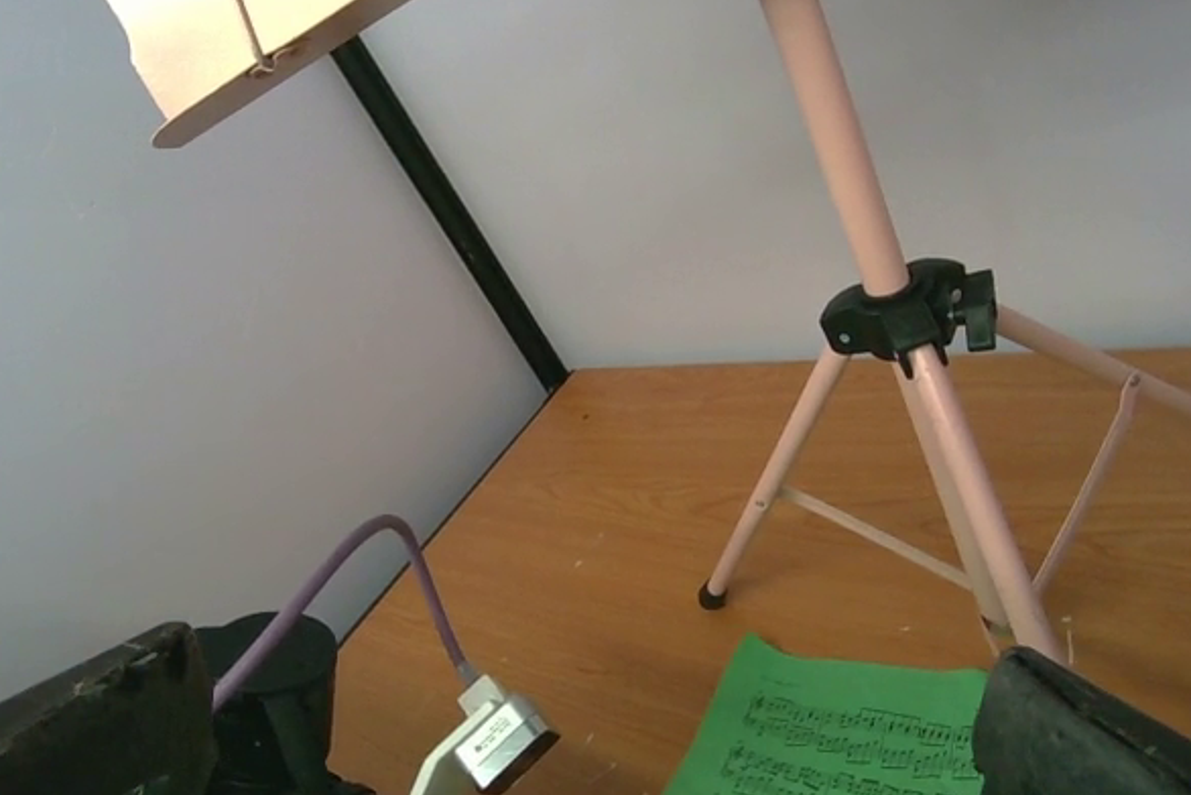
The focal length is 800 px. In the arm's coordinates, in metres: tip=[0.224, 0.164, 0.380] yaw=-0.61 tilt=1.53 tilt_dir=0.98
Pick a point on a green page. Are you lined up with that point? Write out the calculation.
Green page: pixel (824, 775)
Where the gripper would land if it went straight down: below the picture
Error right in the picture ≈ -0.036 m
Error up in the picture ≈ 0.221 m
Picture right, in the arm's axes = (cos(yaw), sin(yaw)) = (cos(-0.61), sin(-0.61)) = (0.820, -0.573)
Picture up, in the arm's axes = (-sin(yaw), cos(yaw)) = (0.573, 0.820)
Move = error right * picture right + error up * picture up = -0.036 * (0.820, -0.573) + 0.221 * (0.573, 0.820) = (0.097, 0.202) m
Goal = tip + move = (0.224, 0.164) + (0.097, 0.202) = (0.321, 0.366) m
Length of the move = sqrt(0.097^2 + 0.202^2) = 0.224 m
Lined up (within 0.02 m)? 0.224 >= 0.02, so no
